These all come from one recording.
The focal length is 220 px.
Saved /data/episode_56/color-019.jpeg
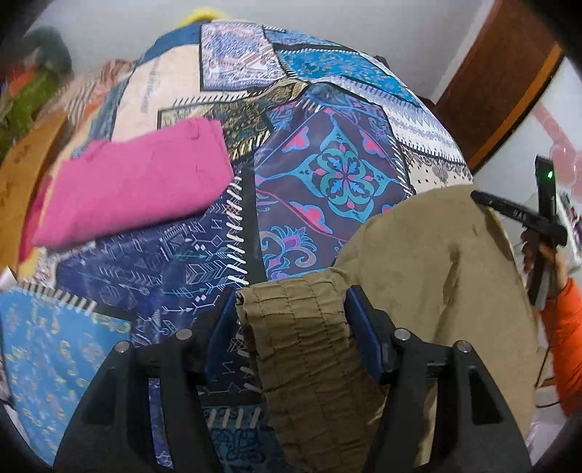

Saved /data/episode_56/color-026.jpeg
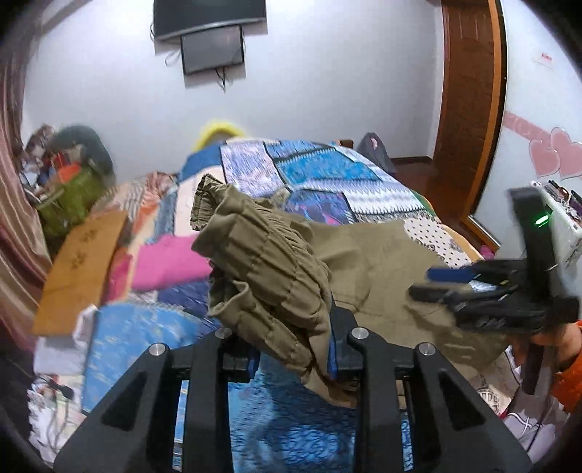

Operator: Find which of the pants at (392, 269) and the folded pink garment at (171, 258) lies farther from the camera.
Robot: The folded pink garment
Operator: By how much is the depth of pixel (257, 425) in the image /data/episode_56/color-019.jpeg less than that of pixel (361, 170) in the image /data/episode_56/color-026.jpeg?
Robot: 518mm
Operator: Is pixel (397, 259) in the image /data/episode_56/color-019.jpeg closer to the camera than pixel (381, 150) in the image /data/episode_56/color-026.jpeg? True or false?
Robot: True
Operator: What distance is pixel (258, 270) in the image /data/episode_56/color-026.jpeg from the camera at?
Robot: 82mm
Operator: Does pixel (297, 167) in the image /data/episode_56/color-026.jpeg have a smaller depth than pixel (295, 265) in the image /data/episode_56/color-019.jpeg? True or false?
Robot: False
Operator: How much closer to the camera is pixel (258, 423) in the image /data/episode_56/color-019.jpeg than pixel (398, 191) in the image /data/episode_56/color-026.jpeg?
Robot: 465mm
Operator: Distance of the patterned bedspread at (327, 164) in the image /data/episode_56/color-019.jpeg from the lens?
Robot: 213mm
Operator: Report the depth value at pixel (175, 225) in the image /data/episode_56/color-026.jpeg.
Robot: 550mm
